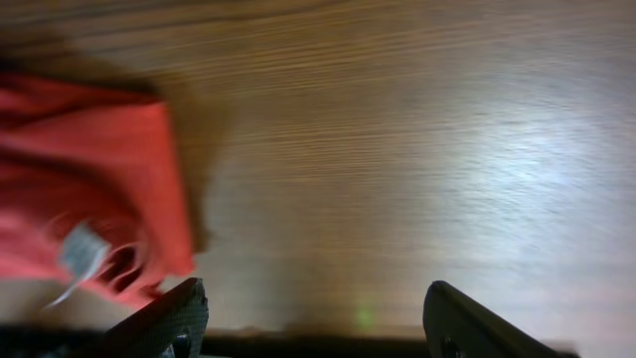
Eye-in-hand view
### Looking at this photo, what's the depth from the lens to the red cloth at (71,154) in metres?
0.203 m.

